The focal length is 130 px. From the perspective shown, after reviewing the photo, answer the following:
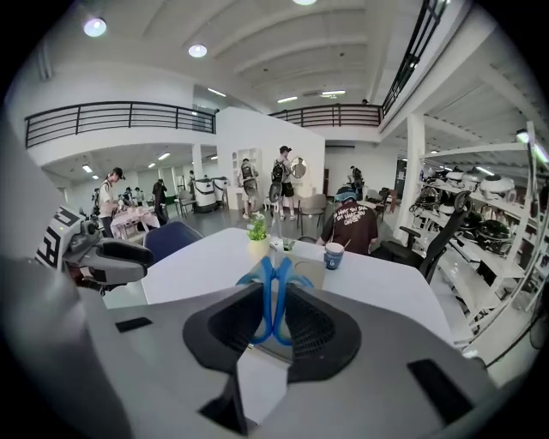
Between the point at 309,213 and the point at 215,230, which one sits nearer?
the point at 309,213

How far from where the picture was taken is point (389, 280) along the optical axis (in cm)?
38.5

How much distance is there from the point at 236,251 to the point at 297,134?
3.489m

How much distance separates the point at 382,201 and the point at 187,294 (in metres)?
4.224

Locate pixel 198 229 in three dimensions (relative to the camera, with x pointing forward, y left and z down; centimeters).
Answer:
(272.5, 178.3, 20.0)

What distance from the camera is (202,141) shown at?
379.5 centimetres

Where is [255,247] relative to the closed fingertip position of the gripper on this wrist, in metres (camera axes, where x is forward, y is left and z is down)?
(0.468, 0.087, 0.068)

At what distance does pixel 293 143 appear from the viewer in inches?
123.11

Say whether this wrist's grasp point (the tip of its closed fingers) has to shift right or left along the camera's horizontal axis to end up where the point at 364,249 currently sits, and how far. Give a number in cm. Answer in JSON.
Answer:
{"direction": "right", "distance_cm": 80.5}

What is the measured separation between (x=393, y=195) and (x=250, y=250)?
6.251 m

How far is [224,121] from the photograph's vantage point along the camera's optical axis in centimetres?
373.8

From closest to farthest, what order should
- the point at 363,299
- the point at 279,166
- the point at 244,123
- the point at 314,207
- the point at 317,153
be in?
the point at 363,299 < the point at 314,207 < the point at 279,166 < the point at 317,153 < the point at 244,123

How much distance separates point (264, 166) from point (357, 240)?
11.001 ft

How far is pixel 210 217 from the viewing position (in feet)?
11.461

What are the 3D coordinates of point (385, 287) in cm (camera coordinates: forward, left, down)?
(35.9, -40.2, 24.6)

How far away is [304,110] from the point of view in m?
3.912

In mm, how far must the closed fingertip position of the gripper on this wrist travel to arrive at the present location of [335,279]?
434

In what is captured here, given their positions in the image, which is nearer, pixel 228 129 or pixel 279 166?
pixel 279 166

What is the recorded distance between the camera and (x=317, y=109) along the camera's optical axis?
373.6cm

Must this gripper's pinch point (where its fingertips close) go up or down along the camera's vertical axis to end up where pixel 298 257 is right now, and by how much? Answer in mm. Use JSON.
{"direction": "down", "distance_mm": 92}

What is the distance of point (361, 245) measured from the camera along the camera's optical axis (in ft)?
3.339

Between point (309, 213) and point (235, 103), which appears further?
point (235, 103)

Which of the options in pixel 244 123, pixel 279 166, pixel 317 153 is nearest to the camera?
pixel 279 166

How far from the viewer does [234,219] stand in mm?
3297

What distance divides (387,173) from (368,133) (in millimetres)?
1924

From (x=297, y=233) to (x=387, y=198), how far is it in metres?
4.575

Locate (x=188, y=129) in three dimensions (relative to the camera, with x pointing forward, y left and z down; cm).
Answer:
(322.4, 285.2, -296.1)
